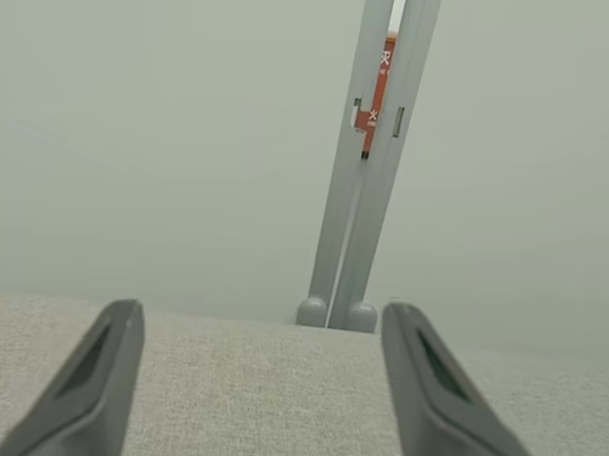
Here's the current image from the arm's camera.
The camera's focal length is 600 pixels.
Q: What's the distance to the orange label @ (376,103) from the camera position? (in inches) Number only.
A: 28.7
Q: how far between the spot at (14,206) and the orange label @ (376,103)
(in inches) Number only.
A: 17.9
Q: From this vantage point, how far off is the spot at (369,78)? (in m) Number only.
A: 0.720
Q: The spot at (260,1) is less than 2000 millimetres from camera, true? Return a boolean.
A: true
